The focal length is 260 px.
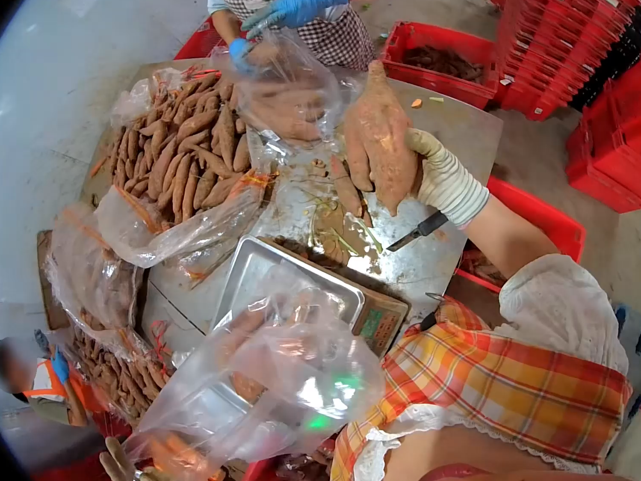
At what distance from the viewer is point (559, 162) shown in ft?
2.899

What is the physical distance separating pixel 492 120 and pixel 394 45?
995mm

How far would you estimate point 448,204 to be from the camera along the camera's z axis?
0.291 meters

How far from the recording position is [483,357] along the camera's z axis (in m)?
0.179

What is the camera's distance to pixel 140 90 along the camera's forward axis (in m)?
0.681

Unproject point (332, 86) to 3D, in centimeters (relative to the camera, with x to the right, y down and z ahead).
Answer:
(1.8, -35.1, 52.7)

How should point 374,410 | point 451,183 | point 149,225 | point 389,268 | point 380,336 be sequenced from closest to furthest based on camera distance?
point 374,410
point 451,183
point 380,336
point 389,268
point 149,225

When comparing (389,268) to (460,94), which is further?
(460,94)

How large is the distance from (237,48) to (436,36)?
126.0cm

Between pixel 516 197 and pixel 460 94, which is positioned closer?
pixel 516 197

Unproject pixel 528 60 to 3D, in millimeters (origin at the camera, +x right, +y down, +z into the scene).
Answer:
(895, -818, 675)

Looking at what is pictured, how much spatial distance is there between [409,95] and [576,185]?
1152mm

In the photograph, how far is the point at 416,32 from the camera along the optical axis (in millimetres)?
1083

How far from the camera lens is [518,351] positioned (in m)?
0.143

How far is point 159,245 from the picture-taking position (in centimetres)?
50.4

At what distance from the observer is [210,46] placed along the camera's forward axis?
127.9 centimetres

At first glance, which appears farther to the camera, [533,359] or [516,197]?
[516,197]

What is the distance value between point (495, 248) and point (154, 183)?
812 mm

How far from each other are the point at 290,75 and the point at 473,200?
39.4 centimetres

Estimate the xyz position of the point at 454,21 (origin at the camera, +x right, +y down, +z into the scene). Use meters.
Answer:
(0.897, -1.576, 1.194)

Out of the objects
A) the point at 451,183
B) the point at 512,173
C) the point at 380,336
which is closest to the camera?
the point at 451,183

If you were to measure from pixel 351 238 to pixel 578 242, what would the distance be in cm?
102.5

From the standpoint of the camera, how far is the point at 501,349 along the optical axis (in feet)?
0.527
